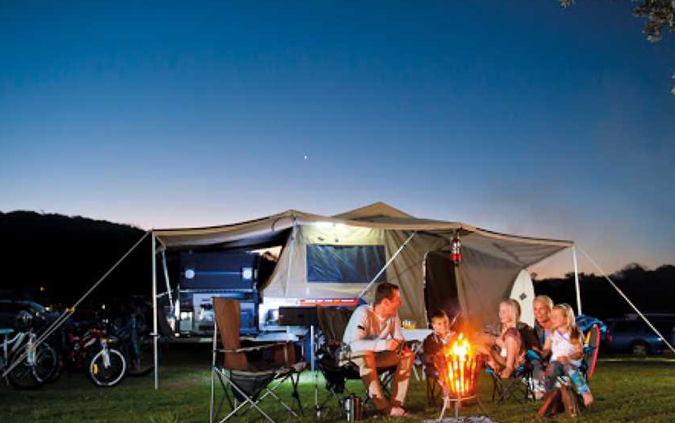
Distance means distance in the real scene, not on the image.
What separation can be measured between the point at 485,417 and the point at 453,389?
0.37 m

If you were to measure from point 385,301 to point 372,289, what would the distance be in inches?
200

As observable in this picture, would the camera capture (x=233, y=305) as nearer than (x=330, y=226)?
Yes

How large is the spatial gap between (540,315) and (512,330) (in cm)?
37

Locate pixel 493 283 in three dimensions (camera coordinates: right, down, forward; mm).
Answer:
(2227, 1026, 10334)

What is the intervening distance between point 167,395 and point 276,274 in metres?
4.07

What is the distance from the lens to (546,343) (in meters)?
5.68

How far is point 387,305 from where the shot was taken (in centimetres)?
530

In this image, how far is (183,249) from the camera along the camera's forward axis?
999cm

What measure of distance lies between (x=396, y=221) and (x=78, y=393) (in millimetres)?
4004

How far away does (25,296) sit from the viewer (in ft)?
68.3

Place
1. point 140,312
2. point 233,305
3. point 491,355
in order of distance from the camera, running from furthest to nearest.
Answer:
point 140,312 → point 491,355 → point 233,305

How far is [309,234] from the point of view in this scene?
34.7ft

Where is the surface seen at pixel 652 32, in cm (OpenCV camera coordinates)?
(315, -179, 727)

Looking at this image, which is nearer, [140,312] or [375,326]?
[375,326]

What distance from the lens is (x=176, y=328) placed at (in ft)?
35.8

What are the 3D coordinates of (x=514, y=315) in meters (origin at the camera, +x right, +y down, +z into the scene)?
(1.53, 0.90, 6.27)

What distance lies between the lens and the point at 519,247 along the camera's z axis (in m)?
9.78

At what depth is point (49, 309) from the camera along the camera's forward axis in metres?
19.2

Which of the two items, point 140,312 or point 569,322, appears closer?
point 569,322

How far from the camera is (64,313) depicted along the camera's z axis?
7337 mm

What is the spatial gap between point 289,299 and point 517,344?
15.5ft

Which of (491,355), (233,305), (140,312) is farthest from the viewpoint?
(140,312)
